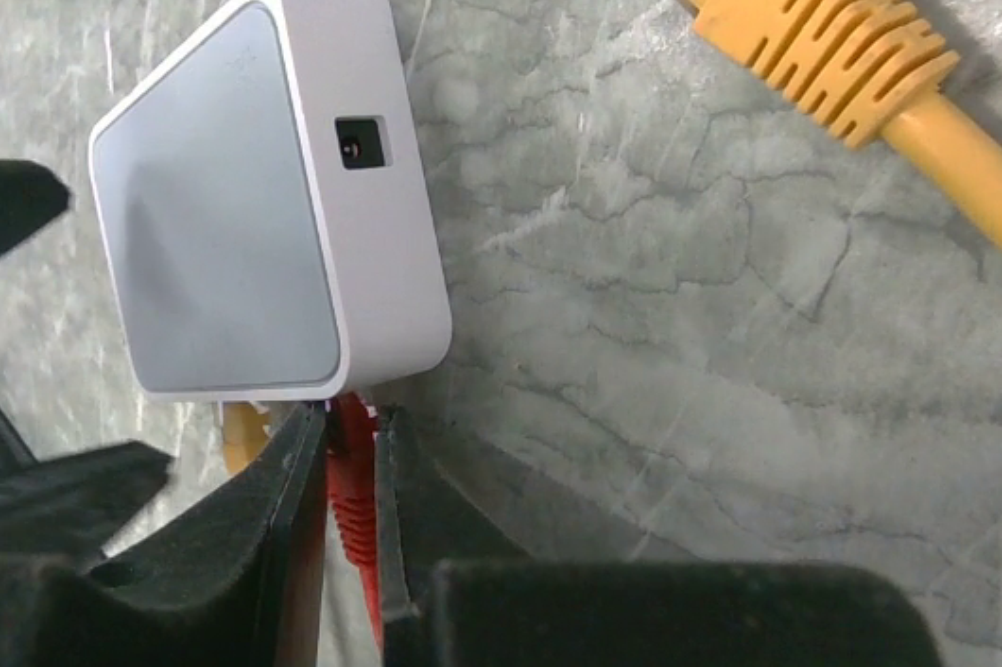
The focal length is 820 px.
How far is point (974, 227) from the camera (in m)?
0.078
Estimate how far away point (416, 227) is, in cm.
13.6
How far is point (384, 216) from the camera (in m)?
0.133
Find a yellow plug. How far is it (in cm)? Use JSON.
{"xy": [802, 14], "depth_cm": 7.8}
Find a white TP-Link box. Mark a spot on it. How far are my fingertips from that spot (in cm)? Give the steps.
Where the fingertips would meet: pixel (353, 424), depth ≈ 14.9 cm
White TP-Link box: pixel (256, 155), depth ≈ 13.9 cm
Forward = object depth − fingertip depth = 13.9 − 14.9 = -1.0 cm
Right of the fingertips ≈ -1.6 cm
Down from the fingertips ≈ -4.7 cm
Straight-line distance = √(forward² + right² + down²) = √((-1.0)² + (-1.6)² + (-4.7)²) = 5.1 cm
